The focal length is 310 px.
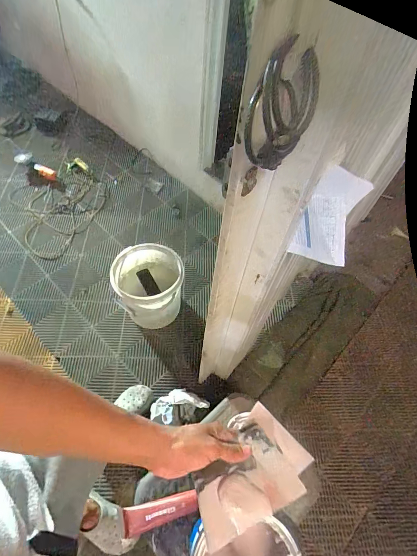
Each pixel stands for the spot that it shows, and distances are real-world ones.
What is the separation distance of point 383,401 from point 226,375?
70.6cm

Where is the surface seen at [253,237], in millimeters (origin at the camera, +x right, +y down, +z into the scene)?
(80, -72, 541)

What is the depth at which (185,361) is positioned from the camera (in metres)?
1.368

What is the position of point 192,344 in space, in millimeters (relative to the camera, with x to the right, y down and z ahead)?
(-71, 306, 1406)

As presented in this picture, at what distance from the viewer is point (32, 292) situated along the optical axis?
5.107 ft

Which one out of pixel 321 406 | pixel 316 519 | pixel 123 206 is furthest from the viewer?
pixel 123 206

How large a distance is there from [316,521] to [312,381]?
51.5cm

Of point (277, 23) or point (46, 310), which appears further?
point (46, 310)

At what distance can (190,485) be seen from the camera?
2.203 ft

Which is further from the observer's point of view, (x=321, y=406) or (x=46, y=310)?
(x=46, y=310)

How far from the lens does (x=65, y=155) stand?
2109 millimetres

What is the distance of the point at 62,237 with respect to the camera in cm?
176.2

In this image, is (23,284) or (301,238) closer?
(301,238)

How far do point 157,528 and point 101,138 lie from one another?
216.4 centimetres

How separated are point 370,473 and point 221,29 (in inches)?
73.42

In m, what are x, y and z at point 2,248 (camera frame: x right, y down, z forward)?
(-1.120, -0.159, 1.668)

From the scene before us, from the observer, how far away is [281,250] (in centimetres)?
55.3

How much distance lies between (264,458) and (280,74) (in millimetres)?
470

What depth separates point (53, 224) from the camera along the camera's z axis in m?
1.817

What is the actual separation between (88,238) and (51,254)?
21.7cm

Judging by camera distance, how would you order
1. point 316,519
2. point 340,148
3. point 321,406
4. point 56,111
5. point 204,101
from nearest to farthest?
point 340,148 < point 316,519 < point 321,406 < point 204,101 < point 56,111

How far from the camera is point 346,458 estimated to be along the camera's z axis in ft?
4.032

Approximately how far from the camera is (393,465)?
1210 millimetres
